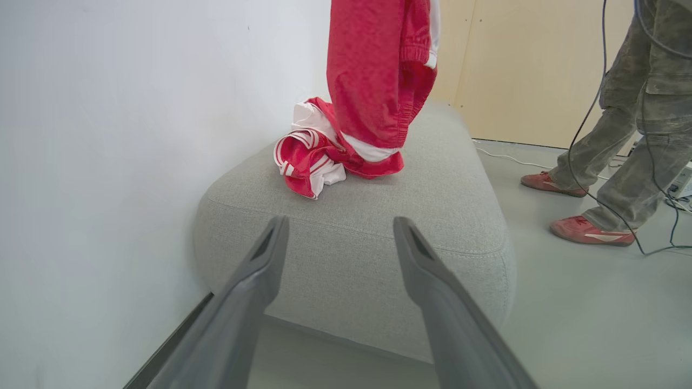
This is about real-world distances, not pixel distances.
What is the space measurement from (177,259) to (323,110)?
0.399 meters

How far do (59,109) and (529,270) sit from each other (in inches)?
41.02

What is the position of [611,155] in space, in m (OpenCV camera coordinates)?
(1.042, -0.126, 0.991)

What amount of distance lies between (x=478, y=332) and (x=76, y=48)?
0.468 m

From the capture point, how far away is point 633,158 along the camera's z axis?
736mm

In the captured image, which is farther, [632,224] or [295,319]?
[632,224]

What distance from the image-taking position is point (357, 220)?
0.388 meters

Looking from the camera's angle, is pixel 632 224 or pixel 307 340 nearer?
pixel 307 340

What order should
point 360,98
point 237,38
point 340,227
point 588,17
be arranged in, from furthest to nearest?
point 588,17 > point 237,38 > point 340,227 > point 360,98

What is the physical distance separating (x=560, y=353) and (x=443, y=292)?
718mm

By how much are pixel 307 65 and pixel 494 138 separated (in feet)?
4.574

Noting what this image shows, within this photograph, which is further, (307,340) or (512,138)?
(512,138)

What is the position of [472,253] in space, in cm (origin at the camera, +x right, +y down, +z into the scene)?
(17.0, 8.9, 35.3)

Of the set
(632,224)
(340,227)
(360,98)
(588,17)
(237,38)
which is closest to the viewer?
(360,98)

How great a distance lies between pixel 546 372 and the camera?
0.508 meters

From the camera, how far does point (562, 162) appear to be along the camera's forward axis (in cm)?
110.6

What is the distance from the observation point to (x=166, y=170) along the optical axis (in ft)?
1.463

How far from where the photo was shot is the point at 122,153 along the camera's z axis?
371mm

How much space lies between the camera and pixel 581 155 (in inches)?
40.93

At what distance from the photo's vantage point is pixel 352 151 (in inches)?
16.88

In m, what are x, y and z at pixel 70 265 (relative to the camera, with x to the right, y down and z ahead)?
(-0.362, 0.102, 0.327)

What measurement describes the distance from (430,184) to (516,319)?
45.1cm

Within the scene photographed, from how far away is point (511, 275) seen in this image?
36.9 cm
